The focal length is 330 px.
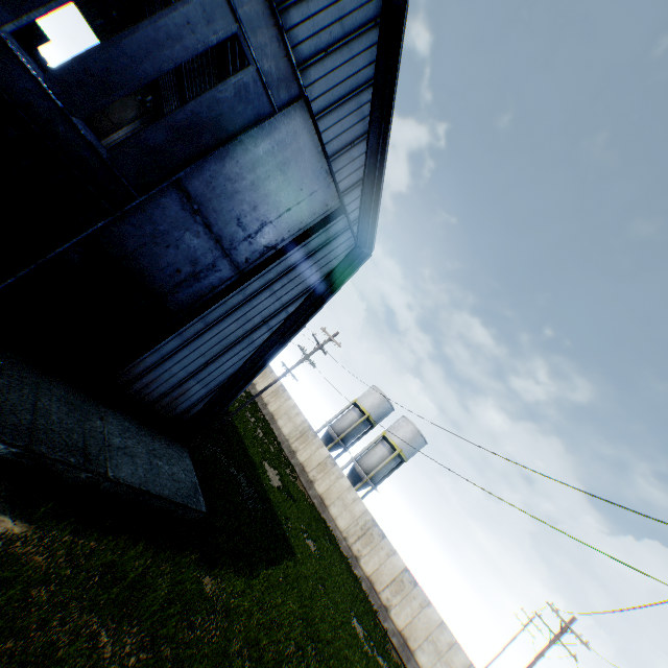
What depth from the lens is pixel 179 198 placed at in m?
9.34

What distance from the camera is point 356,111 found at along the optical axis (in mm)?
10727

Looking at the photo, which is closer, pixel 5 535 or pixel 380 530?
pixel 5 535

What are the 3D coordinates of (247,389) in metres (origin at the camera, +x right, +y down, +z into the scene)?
(-10.52, 6.82, 40.81)

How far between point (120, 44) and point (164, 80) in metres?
39.5

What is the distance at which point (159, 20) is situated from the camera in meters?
7.23

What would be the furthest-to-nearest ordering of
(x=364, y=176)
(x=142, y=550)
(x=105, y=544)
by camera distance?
1. (x=364, y=176)
2. (x=142, y=550)
3. (x=105, y=544)

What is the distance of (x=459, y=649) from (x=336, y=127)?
30.0 meters

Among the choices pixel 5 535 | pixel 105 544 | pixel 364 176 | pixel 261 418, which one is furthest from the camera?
pixel 261 418

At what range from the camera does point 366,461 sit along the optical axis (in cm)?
3697

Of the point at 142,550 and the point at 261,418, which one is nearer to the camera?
the point at 142,550

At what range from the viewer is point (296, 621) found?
12633mm

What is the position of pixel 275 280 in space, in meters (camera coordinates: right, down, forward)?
(-2.19, -2.00, 12.42)

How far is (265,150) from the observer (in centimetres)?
989

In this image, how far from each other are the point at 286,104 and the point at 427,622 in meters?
30.2

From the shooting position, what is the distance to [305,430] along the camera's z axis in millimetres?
34875

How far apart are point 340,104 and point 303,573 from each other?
20.1 meters

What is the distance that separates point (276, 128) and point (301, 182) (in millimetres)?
1695

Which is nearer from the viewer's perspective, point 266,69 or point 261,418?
point 266,69

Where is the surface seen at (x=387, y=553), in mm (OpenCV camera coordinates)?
(4162, 17011, 25859)

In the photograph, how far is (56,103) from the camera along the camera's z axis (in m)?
7.08

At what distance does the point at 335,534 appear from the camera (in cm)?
2784

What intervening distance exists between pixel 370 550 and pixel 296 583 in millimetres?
13284
